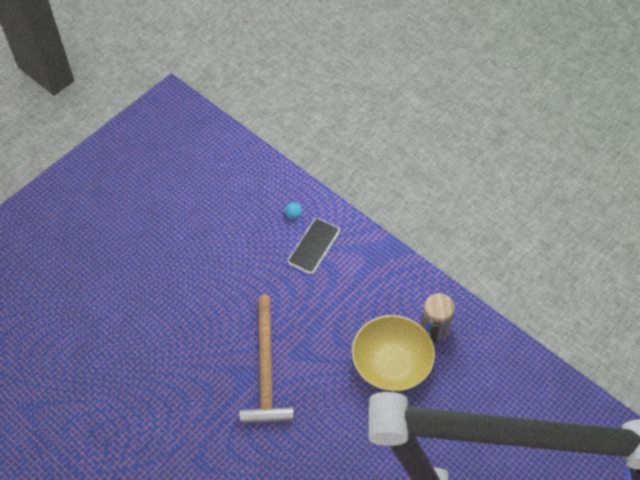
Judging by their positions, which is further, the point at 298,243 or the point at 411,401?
the point at 298,243

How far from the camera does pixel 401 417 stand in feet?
4.69

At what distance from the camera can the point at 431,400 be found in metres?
1.98

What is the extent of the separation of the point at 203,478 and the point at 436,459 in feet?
1.56

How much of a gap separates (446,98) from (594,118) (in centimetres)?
54.9

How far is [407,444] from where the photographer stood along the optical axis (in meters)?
1.50

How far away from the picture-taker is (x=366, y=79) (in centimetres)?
354.6

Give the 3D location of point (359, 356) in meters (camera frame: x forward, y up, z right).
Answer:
(2.003, -0.250, 0.085)

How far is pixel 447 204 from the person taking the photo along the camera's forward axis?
324.7 cm

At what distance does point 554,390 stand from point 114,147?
1.20 metres

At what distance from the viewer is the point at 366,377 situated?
1967 mm

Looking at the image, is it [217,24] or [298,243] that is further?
[217,24]

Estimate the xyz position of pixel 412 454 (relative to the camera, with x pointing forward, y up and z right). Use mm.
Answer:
(1535, -353, 152)

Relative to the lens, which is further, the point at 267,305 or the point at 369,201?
the point at 369,201

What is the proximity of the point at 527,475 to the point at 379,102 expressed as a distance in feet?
6.20

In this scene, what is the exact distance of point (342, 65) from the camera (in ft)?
11.76

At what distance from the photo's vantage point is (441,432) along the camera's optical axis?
1450 mm

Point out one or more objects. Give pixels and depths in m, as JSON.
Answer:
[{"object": "jar", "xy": [437, 316], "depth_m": 1.962}, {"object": "bowl", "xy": [393, 353], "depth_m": 2.028}]
